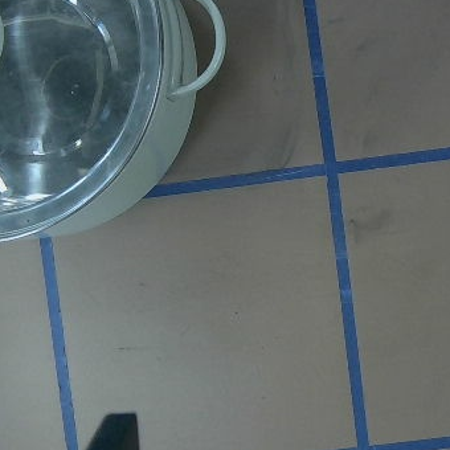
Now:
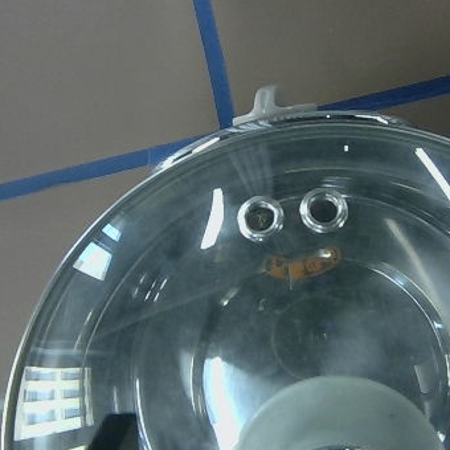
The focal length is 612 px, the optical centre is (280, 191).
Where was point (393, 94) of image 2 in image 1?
out of view
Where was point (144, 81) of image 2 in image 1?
out of view
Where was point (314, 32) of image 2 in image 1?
out of view
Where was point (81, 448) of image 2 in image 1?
out of view
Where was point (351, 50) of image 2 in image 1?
out of view
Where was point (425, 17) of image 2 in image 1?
out of view
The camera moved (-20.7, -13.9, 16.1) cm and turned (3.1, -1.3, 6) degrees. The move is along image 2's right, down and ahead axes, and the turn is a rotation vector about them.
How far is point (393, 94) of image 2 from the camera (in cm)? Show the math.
Match in image 1: out of view, so can't triangulate
Estimated depth ≈ 35.5 cm
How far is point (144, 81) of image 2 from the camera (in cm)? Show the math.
Match in image 1: out of view, so can't triangulate
Estimated depth ≈ 36.2 cm
